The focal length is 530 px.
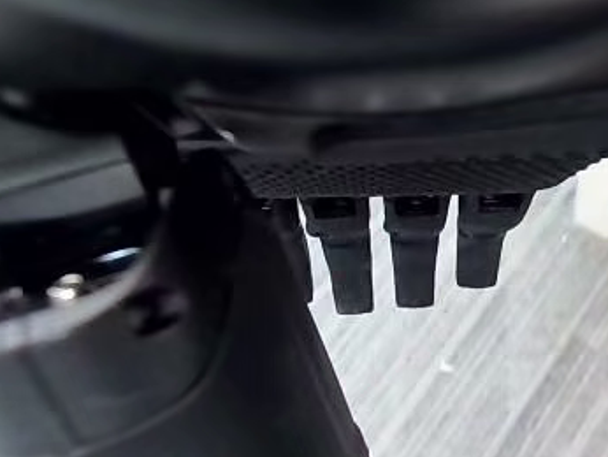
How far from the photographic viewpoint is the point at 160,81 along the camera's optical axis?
0.168 ft

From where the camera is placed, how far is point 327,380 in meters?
0.068

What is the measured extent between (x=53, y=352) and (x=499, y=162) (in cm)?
6.6

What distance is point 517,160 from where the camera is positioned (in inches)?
3.20

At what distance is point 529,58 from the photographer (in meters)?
0.054

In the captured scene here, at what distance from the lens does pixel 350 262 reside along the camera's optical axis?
146 mm

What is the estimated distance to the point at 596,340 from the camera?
22.13 inches

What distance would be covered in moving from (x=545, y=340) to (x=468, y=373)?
0.100 meters

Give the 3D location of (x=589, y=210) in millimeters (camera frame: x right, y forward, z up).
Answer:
(355, 615, 23)

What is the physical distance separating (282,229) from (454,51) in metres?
0.073

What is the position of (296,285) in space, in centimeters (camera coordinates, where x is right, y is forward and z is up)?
(-0.1, 6.4, -0.7)

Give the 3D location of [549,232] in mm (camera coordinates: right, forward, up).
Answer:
(306, 625, -6)

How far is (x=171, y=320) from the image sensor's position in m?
0.048

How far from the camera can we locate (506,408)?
576 millimetres

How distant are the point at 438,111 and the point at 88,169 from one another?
0.120ft

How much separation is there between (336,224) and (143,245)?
8.2 centimetres

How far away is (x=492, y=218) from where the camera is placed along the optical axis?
0.138 metres

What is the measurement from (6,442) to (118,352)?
1.2cm
